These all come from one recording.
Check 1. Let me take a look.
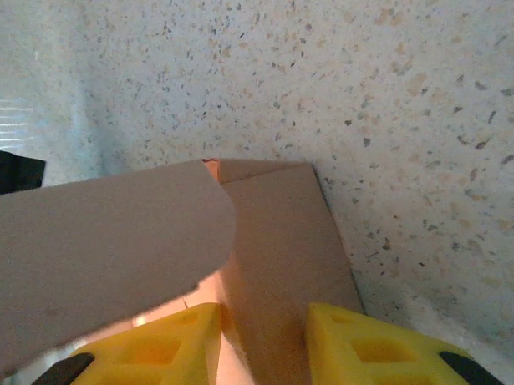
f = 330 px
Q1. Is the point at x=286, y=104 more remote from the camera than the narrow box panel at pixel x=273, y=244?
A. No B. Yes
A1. B. Yes

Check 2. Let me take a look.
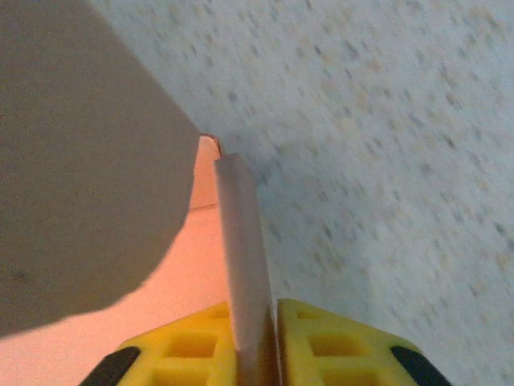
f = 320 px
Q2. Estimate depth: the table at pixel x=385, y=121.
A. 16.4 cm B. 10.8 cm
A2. B. 10.8 cm

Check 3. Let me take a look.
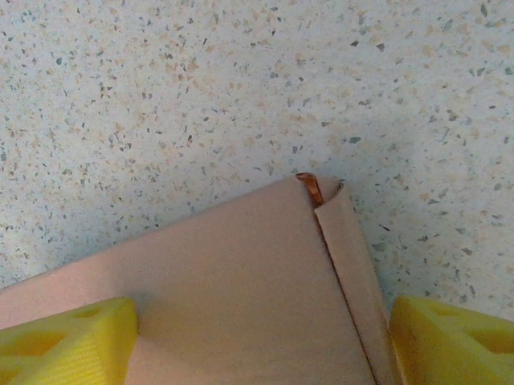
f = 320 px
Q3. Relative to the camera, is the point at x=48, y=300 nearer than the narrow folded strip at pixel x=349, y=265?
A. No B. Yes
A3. A. No

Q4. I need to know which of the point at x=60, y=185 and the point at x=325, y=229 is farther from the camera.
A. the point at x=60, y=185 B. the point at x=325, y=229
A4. A. the point at x=60, y=185

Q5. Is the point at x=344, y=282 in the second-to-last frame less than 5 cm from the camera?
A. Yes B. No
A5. B. No

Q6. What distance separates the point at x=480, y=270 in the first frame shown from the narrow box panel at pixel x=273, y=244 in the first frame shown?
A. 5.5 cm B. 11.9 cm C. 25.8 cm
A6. A. 5.5 cm

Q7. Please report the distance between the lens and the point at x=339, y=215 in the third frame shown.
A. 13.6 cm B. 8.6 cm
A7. B. 8.6 cm

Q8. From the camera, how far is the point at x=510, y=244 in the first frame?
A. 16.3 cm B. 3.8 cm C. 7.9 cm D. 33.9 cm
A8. C. 7.9 cm

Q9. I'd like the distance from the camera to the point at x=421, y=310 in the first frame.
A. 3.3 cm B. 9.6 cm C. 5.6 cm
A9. B. 9.6 cm

